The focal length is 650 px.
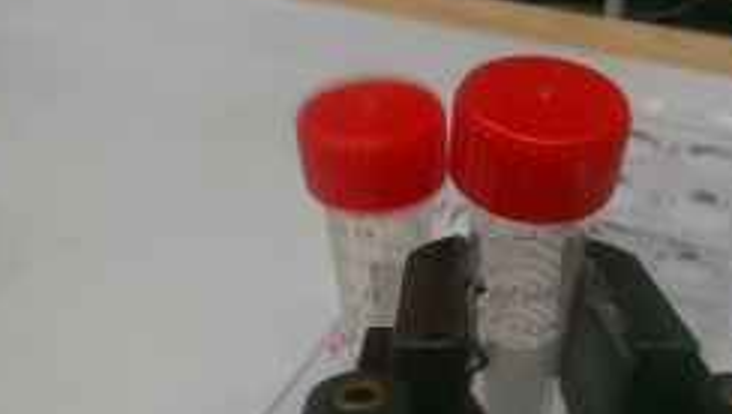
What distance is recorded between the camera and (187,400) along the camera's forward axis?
0.693ft

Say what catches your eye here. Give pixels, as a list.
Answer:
- clear rack (703, 187)

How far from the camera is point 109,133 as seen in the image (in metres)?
0.35

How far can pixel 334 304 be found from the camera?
0.24 metres

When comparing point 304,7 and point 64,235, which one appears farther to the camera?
point 304,7

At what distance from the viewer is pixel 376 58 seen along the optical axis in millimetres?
388

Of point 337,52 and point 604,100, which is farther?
point 337,52

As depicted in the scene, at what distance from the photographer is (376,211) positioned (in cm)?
7.6

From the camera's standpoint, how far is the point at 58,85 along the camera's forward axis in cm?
39.3

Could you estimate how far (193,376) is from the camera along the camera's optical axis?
0.22 meters

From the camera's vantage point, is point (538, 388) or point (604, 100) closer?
point (604, 100)

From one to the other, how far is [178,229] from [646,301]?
233 millimetres

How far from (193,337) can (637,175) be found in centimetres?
15.6

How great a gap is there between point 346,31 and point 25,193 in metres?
0.20

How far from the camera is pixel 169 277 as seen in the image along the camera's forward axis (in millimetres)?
258

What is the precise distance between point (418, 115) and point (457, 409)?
0.04 meters

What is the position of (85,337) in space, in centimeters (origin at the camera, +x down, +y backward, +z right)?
(4.6, -23.7, -9.6)

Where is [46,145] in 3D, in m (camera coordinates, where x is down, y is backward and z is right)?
(-0.029, -0.342, -0.153)
